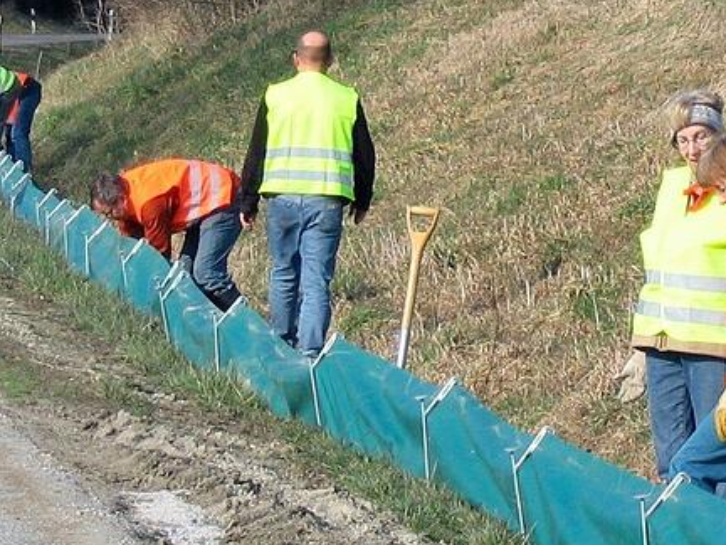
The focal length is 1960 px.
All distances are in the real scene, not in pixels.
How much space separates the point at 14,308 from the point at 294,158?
279 centimetres

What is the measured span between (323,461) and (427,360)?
3.07m

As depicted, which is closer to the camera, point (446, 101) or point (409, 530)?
point (409, 530)

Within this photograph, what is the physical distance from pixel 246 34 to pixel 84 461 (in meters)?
21.0

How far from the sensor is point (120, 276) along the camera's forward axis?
1209 centimetres

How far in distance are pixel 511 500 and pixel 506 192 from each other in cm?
763

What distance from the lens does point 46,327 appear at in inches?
448

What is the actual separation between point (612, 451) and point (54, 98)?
22430 mm

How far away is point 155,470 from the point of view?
7798 mm

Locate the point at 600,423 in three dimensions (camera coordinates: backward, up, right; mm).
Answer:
(-9244, -711, 1123)

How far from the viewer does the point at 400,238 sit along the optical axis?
14513mm

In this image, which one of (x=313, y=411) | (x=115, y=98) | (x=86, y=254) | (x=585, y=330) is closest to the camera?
(x=313, y=411)

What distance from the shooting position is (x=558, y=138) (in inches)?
622

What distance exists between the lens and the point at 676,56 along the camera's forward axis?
1691 centimetres

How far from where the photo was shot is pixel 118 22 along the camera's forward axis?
36.5 meters

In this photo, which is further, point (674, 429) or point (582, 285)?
point (582, 285)

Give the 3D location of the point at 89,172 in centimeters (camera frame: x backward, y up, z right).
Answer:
(-2294, 117, -318)

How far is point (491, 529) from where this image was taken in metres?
7.00

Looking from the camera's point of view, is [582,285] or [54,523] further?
[582,285]

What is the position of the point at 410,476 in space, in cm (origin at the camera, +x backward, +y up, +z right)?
(-783, -82, 19)

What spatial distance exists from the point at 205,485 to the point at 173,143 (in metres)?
15.1

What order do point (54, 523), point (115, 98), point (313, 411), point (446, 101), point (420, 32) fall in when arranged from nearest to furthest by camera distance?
point (54, 523), point (313, 411), point (446, 101), point (420, 32), point (115, 98)

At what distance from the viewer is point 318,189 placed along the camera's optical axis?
32.6ft
